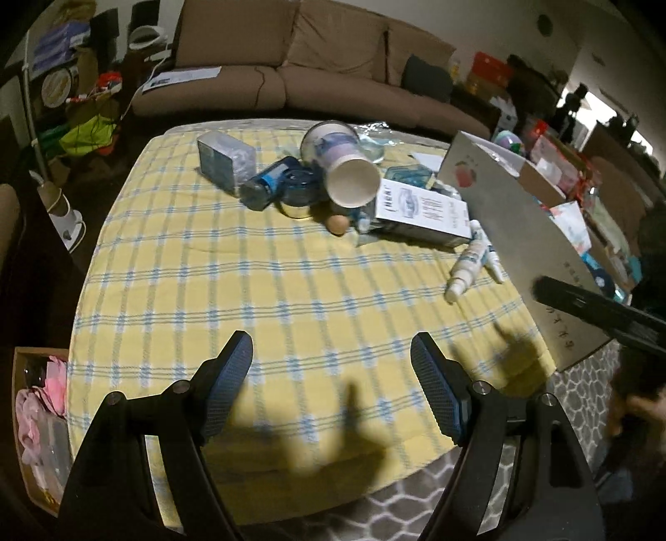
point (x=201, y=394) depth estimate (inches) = 2.7
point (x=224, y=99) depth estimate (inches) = 27.9
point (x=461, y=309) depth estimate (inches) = 9.8
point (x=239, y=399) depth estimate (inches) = 6.1
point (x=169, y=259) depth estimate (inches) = 8.3
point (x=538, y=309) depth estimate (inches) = 10.3
